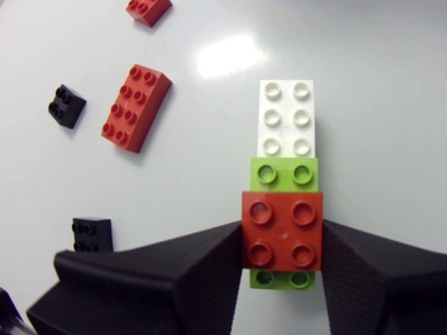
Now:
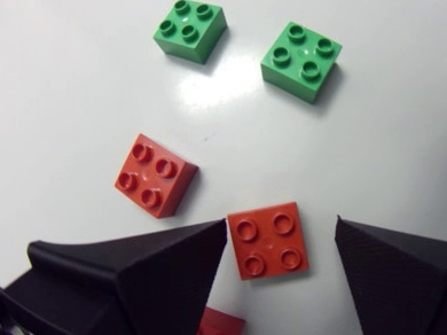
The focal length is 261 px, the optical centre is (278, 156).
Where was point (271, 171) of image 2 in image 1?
[209, 1]
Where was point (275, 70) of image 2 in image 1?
out of view
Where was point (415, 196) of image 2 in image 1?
[297, 14]
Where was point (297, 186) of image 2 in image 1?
[221, 7]
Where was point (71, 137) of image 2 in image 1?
[105, 5]
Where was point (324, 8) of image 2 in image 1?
out of view
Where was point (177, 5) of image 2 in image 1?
out of view
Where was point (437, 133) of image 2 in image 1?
out of view
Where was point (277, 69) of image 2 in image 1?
out of view
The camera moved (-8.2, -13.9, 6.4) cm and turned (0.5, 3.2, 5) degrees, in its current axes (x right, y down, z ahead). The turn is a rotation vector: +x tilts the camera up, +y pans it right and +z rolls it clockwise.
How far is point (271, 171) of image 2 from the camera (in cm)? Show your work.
Same point in image 1: (209, 1)
Lens distortion: too large to triangulate
Depth by eye ≈ 13.3 cm
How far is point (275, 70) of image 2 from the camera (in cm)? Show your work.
Same point in image 1: out of view, so can't triangulate
Depth by eye ≈ 12.2 cm
